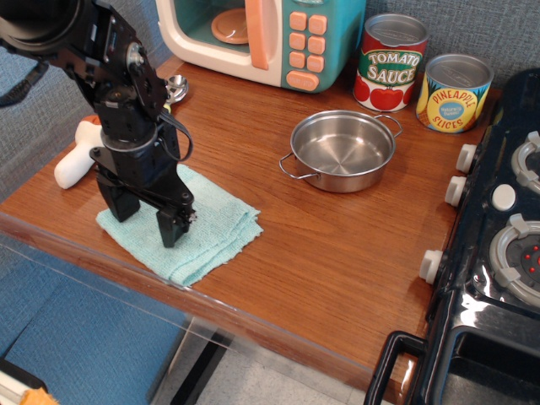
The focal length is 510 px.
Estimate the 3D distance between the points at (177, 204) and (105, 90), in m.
0.101
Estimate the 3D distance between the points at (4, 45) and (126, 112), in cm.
8.6
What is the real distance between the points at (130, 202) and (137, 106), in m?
0.133
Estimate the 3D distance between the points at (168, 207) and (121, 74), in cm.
12.1
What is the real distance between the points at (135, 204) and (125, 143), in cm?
11.2
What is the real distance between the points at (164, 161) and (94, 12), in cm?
14.1
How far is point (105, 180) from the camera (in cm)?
42.2
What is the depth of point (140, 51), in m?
0.324
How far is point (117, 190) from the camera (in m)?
0.434
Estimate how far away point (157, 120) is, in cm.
36.7
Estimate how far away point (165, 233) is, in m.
0.419
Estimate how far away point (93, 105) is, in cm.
35.5
